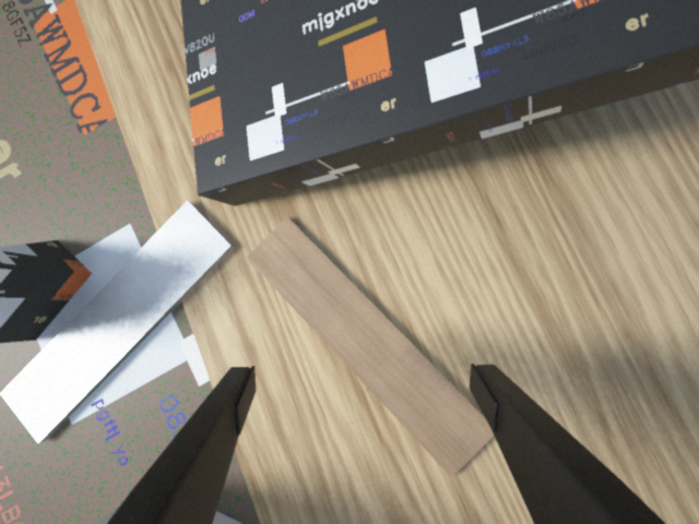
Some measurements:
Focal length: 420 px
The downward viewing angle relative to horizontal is 80°.
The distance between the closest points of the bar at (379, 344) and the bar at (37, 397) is 10 millimeters.
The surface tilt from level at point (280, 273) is 0°.
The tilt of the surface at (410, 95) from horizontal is 17°.
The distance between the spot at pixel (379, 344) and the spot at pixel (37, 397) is 176 millimeters.
